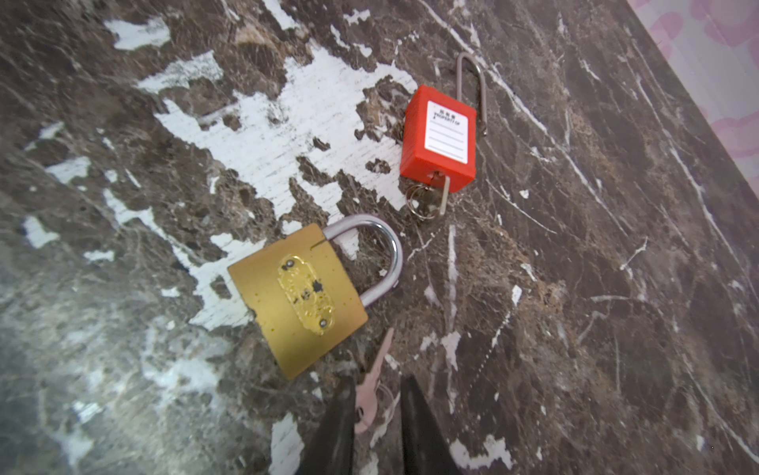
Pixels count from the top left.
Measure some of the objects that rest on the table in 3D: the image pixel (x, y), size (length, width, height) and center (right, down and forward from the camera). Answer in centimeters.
red padlock: [438, 151], [8.1, 4.4, 2.1], [3.5, -5.8, 15.9] cm

